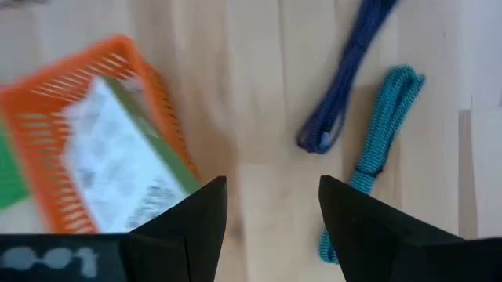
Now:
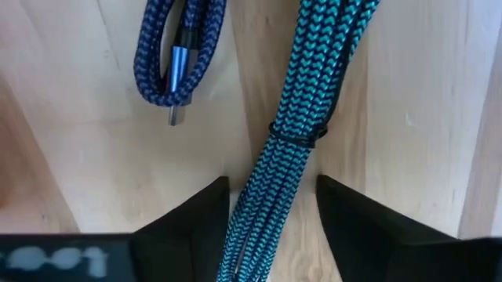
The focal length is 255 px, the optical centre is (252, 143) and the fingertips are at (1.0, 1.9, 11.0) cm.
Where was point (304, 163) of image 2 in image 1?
[371, 186]
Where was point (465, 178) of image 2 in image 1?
[456, 213]
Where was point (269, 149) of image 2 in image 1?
[355, 177]
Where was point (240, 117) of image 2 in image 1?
[340, 165]
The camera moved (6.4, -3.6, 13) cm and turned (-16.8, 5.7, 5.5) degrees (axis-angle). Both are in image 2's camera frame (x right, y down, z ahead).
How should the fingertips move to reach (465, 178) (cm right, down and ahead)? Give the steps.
Match in image 1: (456, 213)
Lens distortion: small
Corrected for the turn = (456, 213) rotated by (16.8, -5.7, -5.5) degrees = (415, 118)
Disparity in y = 118 − 178 = -60 px
Pixels from centre = 118 − 143 = -25 px
Depth = (focal length × move down − pixels from centre × move ahead) ÷ disparity = (255 × (-3.6) − (-25) × 13) ÷ (-60) = (-918 − (-325)) ÷ (-60) = -593 ÷ (-60) = 9.9 cm
Right of the camera ≈ 8.4 cm
Down from the camera ≈ 1.4 cm
Offset = (right, down, depth) − fingertips = (8.4, 1.4, 9.9) − (1.0, 1.9, 11.0) = (7.4, -0.5, -1.1) cm
Would closing now pinch that exact spot? no
